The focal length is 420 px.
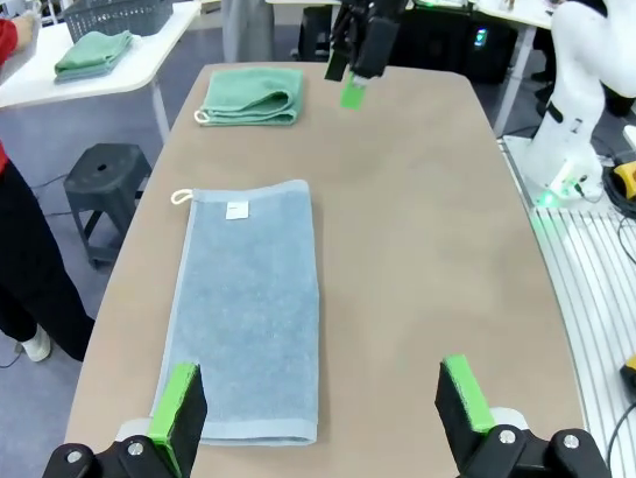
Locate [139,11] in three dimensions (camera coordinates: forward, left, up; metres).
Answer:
(0.997, 0.501, 0.644)

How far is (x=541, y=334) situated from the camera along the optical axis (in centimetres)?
47.5

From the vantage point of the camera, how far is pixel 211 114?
0.74 m

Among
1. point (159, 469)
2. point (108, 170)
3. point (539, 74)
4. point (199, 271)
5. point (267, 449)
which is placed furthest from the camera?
point (539, 74)

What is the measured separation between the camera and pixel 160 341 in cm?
46.2

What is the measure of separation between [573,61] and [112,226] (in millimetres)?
1760

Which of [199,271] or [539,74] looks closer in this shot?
[199,271]

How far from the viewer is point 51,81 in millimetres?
914

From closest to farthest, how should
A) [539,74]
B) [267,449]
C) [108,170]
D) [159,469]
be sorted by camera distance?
[159,469]
[267,449]
[108,170]
[539,74]

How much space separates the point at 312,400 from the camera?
420mm

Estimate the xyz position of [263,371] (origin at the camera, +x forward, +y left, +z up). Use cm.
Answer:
(44.0, 5.9, -14.3)

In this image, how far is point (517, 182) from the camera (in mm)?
857

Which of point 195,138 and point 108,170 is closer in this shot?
point 195,138

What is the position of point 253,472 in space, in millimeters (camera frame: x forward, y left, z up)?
(371, 64, -230)

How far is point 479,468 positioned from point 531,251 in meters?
0.55

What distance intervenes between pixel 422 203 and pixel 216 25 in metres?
3.31

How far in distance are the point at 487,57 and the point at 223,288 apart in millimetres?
2651

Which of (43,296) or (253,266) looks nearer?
(253,266)

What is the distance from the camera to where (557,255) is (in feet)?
2.42

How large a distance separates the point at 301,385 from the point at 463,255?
11.10 inches

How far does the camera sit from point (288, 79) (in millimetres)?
795

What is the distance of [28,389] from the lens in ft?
4.05

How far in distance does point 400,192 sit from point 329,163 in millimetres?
124
